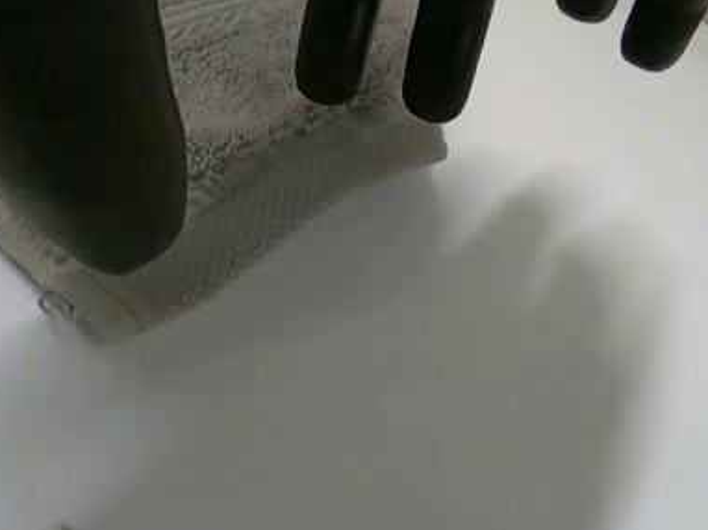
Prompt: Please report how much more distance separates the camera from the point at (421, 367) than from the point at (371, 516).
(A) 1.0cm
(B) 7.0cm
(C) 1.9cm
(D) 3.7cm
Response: (D)

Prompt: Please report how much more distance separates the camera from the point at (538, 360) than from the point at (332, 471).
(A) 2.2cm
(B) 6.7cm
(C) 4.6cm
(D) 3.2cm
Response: (C)

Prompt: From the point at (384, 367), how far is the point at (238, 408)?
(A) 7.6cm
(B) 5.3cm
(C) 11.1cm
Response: (B)

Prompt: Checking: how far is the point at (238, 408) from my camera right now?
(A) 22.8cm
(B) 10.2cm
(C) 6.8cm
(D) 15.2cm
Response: (A)

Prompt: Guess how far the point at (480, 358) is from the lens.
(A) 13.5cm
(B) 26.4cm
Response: (B)

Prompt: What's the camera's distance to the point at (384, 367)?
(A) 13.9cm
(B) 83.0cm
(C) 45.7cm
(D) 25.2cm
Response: (D)

